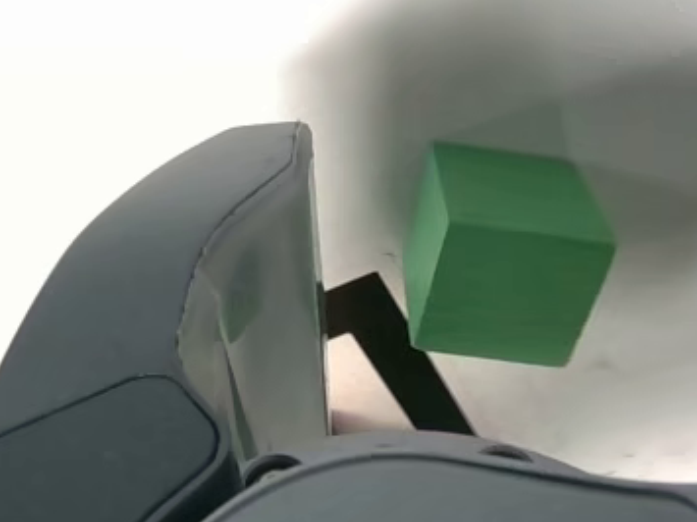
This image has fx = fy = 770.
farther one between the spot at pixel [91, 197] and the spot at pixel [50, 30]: The spot at pixel [91, 197].
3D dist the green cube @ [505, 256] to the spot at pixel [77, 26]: 118 millimetres.
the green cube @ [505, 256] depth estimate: 177 millimetres.
